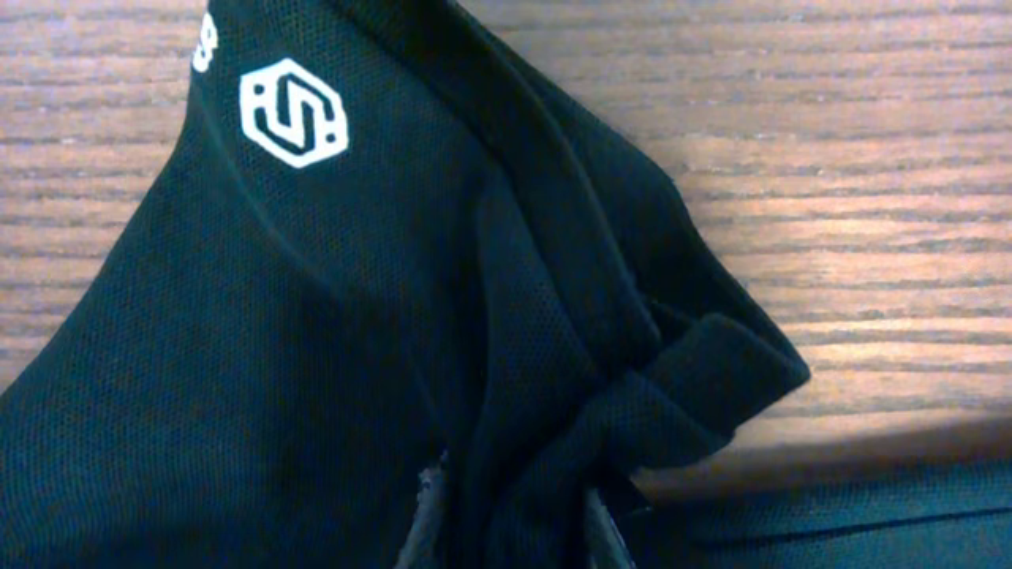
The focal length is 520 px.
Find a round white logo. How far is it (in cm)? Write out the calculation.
Position in the image: (286, 135)
Endpoints: (242, 131), (339, 96)
Apparent span = √((339 - 242)² + (131 - 96)²) = 103 px
Actual span ≈ 2.1 cm
Distance from the camera = focal length · actual span / apparent span = 520 · 2.1 / 103 = 10.6 cm
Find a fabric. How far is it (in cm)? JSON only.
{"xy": [413, 282], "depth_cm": 10.5}
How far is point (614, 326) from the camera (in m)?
0.101
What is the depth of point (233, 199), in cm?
10.4
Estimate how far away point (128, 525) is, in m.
0.098
